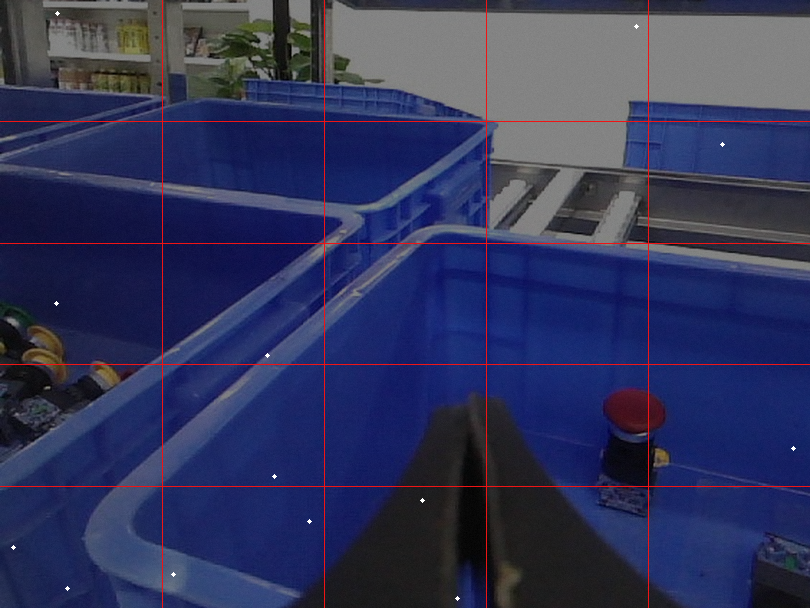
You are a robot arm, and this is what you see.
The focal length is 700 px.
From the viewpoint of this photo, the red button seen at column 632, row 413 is 42.0 cm away.
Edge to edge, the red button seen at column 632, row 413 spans 3.6 cm.
